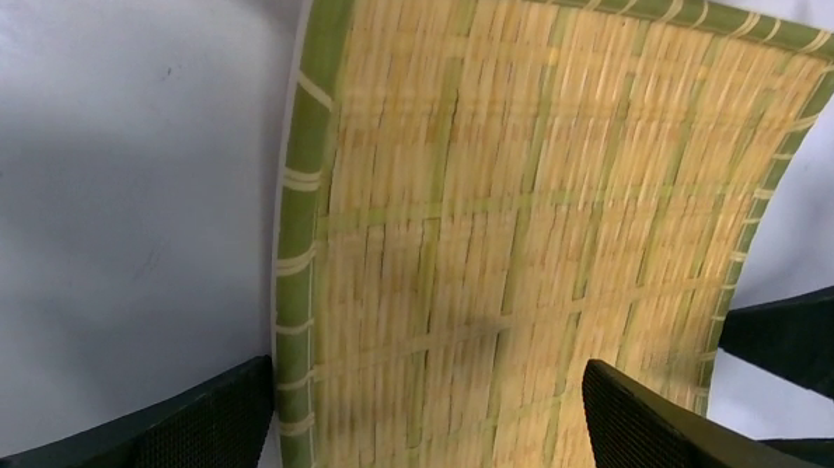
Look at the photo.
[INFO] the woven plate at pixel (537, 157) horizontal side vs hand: right
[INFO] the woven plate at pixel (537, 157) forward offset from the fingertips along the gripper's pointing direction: 2.2 inches
